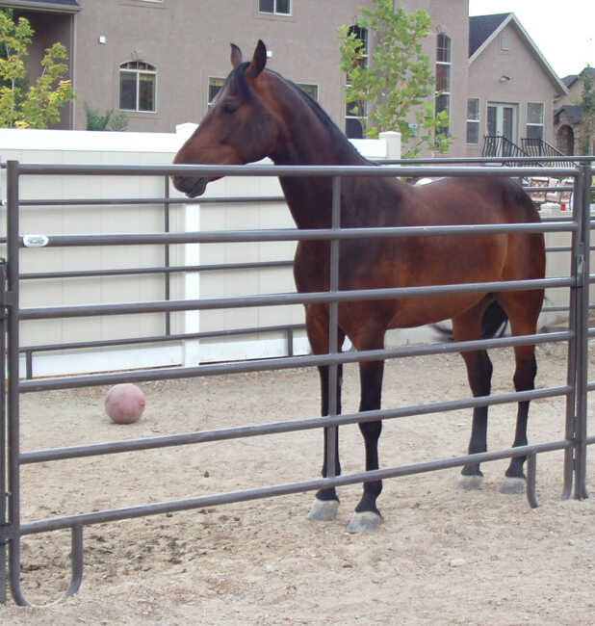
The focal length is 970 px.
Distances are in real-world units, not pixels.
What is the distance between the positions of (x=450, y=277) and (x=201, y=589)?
1.97 m

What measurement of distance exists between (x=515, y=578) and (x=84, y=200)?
12.5 ft

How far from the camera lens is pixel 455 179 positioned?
494 centimetres

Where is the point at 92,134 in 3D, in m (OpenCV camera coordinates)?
(-1.60, -1.40, 7.58)

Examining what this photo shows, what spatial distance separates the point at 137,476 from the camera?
502 cm

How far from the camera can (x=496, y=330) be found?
5.25m

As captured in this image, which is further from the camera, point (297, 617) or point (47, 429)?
point (47, 429)

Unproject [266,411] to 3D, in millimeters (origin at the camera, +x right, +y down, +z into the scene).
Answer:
(-217, 684, 6703)

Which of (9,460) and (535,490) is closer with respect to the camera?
(9,460)

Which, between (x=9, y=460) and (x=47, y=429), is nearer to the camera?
(x=9, y=460)

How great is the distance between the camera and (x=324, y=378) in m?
4.28

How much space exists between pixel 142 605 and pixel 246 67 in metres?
2.25

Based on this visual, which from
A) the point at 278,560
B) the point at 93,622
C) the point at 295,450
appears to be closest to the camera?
the point at 93,622

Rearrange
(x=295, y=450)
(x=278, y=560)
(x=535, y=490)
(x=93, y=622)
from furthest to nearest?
(x=295, y=450)
(x=535, y=490)
(x=278, y=560)
(x=93, y=622)

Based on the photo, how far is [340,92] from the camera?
2831 cm

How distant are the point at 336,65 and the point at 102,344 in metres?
24.5

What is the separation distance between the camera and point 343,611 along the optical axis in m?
3.17

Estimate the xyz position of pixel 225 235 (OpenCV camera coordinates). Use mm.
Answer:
(-258, -278, 3473)

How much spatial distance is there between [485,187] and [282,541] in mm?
2130

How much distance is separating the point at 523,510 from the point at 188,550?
1551 millimetres

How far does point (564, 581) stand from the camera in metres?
3.48

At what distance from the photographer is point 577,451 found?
175 inches

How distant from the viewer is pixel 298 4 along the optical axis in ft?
90.9
